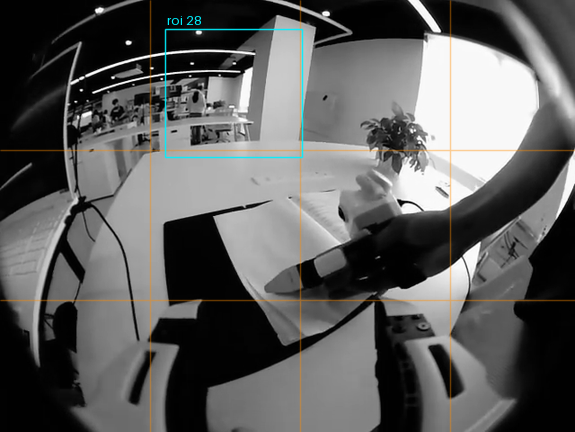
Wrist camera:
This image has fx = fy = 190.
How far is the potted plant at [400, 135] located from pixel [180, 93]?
16.5ft

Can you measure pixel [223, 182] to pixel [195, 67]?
23.2ft

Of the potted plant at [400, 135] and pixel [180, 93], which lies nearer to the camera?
the potted plant at [400, 135]

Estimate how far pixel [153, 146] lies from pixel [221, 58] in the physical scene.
12.6ft

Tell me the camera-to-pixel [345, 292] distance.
0.7ft

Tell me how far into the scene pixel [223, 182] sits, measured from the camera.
1.7ft

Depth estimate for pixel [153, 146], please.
12.3ft

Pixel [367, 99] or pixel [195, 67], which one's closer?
pixel [367, 99]

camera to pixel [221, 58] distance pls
14.8ft

